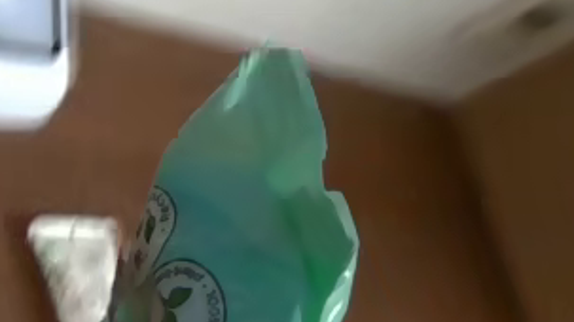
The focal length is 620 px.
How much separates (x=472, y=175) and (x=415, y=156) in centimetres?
16.0

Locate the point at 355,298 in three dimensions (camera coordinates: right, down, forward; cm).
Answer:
(7.5, 15.4, 69.5)

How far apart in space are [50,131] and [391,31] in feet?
1.465

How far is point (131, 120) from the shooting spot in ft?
1.882

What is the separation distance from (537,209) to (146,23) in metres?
0.688

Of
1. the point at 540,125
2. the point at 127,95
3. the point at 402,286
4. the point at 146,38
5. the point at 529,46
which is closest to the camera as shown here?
the point at 127,95

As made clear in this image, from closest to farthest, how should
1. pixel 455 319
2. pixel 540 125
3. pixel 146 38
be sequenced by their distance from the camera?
pixel 146 38, pixel 455 319, pixel 540 125

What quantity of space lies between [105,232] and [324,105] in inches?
15.66

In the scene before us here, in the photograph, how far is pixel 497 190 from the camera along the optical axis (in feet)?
3.429

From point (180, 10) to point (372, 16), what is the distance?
0.763ft

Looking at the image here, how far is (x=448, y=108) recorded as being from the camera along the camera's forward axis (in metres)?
1.077

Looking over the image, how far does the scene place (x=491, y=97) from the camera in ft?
3.499

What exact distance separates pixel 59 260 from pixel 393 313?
0.425 meters

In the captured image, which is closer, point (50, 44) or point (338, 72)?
point (50, 44)

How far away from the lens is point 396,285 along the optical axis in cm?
76.2

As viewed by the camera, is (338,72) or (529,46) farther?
(529,46)

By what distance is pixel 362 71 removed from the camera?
86.2 cm

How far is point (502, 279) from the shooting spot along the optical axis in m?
0.965

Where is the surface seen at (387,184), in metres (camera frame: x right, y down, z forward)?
(0.133, 0.032, 0.844)

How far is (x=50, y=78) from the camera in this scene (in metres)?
0.451

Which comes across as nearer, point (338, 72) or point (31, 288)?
point (31, 288)

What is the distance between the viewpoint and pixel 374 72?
87.8cm

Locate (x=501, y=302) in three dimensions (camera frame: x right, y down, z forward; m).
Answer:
(0.314, 0.209, 0.929)
